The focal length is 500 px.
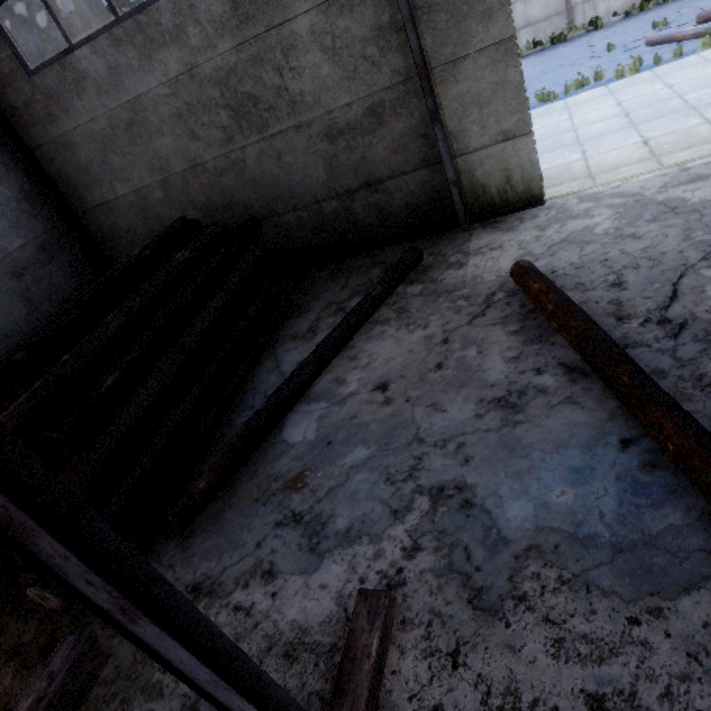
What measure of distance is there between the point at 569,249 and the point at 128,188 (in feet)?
27.2

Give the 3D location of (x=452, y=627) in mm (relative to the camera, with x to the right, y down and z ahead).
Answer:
(683, 1900, 3422)

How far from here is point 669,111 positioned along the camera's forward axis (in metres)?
9.82

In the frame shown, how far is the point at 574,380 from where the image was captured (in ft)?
16.0

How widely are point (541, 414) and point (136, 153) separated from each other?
8.77 meters

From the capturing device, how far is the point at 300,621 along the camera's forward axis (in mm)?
3912

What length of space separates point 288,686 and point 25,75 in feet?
35.1

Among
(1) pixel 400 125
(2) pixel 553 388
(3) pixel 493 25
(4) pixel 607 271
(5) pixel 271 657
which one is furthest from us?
(1) pixel 400 125

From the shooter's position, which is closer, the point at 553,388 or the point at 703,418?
the point at 703,418

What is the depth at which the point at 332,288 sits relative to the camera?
8945 millimetres

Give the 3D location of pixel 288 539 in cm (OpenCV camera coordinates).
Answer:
(-62, 173, 464)

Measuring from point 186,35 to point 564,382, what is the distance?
7806 mm

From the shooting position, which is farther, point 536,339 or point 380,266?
point 380,266

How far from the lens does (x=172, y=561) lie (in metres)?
4.99

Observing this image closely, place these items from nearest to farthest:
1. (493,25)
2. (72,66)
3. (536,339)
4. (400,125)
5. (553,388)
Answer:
(553,388), (536,339), (493,25), (400,125), (72,66)

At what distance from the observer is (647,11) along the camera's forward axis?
18.4 metres

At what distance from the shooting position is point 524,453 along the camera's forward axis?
4.38 metres

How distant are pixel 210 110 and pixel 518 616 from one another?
881 cm

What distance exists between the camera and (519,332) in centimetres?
583

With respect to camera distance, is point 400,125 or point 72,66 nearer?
point 400,125

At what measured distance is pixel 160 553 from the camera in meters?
5.15

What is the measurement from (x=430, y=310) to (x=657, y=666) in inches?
193

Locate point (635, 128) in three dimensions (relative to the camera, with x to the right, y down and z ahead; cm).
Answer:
(548, -441, 979)
